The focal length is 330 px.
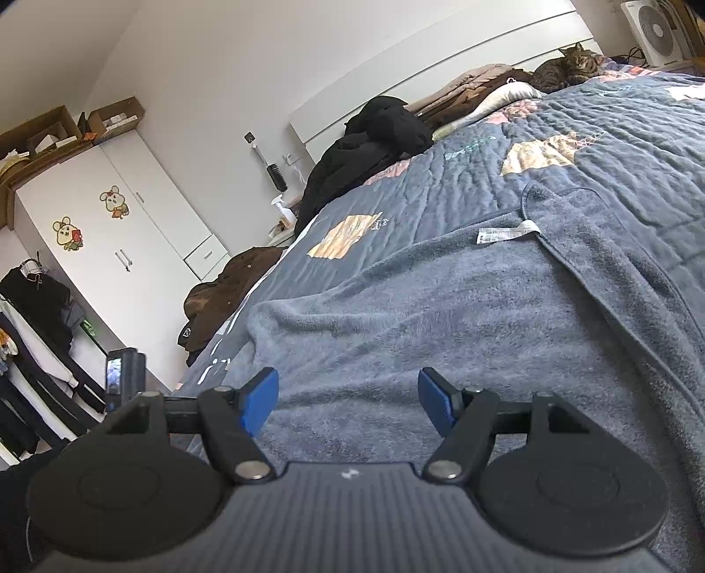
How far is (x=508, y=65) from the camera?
1062 millimetres

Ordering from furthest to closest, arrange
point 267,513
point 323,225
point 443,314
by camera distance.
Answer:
point 323,225 → point 443,314 → point 267,513

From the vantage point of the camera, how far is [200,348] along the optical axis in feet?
3.754

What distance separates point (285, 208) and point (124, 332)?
4.025 feet

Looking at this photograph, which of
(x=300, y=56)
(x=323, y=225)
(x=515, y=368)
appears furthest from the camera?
(x=300, y=56)

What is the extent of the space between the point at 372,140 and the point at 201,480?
1423mm

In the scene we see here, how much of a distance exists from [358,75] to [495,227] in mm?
1412

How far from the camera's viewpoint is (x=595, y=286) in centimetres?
24.0

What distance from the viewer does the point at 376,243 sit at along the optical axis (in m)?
0.669

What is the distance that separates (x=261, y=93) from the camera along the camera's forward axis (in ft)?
5.345

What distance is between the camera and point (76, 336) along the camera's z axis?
5.172 feet

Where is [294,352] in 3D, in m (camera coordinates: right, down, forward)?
(-0.081, 0.081, 0.461)

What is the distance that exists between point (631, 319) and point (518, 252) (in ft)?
0.576

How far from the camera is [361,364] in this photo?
1.192ft

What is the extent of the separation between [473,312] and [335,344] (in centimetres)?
18.7

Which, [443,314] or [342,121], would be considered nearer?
[443,314]

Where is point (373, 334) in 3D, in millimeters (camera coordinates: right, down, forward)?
(28, 47, 397)

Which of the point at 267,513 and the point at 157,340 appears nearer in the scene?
the point at 267,513

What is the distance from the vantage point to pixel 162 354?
1.797 m

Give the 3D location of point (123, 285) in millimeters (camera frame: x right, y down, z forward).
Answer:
(-1403, -63, 1674)

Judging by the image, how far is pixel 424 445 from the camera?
23.3 cm

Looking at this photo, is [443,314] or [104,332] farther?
[104,332]

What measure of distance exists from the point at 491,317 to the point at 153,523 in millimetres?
313
